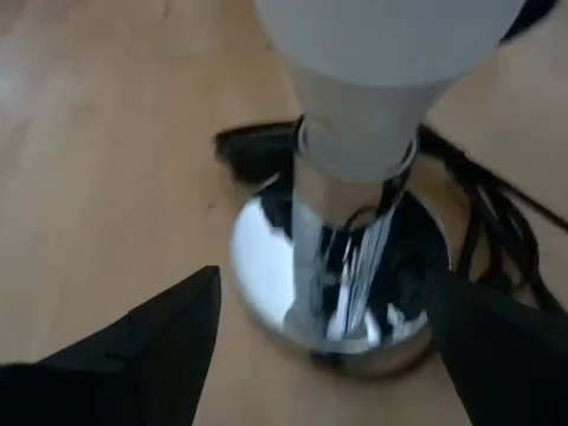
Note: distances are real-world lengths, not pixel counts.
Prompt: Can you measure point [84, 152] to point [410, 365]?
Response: 0.227 m

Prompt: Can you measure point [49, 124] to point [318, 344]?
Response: 0.234 m

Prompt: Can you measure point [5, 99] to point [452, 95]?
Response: 0.331 m

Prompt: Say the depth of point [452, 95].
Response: 0.285 m

